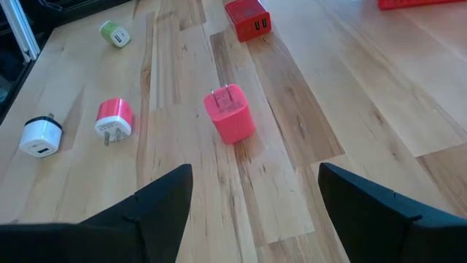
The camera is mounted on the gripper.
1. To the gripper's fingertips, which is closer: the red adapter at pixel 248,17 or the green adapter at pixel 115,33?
The red adapter
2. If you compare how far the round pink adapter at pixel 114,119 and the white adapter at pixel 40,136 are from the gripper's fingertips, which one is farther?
The white adapter
